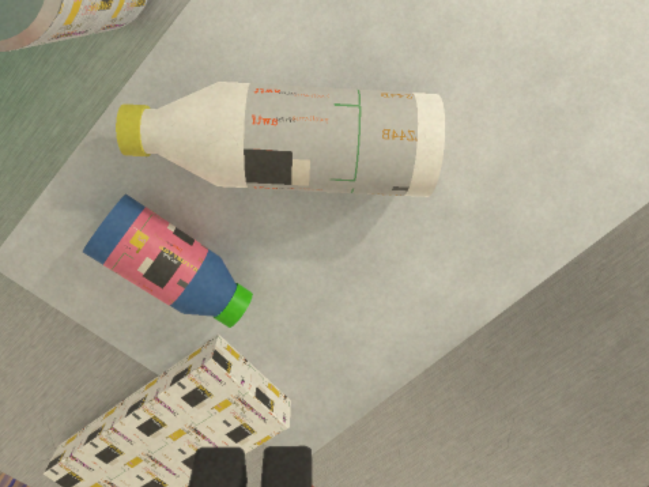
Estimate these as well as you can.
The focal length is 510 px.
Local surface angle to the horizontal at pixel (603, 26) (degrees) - 0 deg
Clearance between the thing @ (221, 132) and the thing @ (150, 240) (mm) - 32 millimeters
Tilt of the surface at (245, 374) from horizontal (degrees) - 90 deg
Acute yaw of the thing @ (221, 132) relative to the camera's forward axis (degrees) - 85 deg
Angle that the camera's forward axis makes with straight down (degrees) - 27 deg
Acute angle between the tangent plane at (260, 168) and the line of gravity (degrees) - 71 deg
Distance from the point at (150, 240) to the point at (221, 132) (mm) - 94 millimeters
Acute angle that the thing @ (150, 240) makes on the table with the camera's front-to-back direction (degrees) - 48 deg
